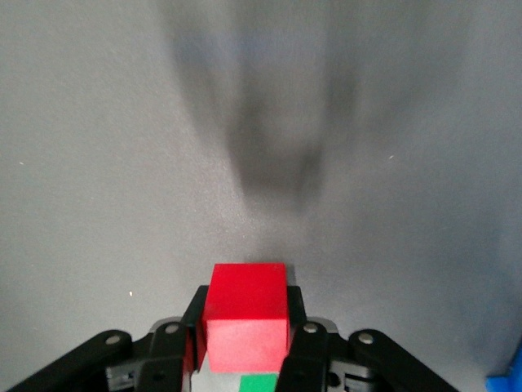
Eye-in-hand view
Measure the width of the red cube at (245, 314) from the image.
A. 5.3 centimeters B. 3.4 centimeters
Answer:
B.
